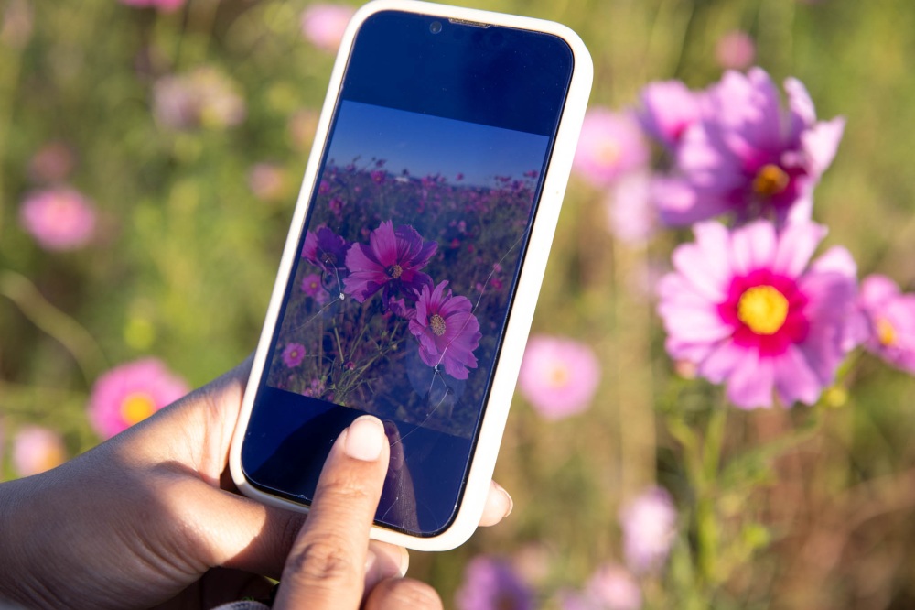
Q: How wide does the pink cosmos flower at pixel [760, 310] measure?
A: 7.2 centimeters
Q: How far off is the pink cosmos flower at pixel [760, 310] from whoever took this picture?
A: 40.0 centimeters
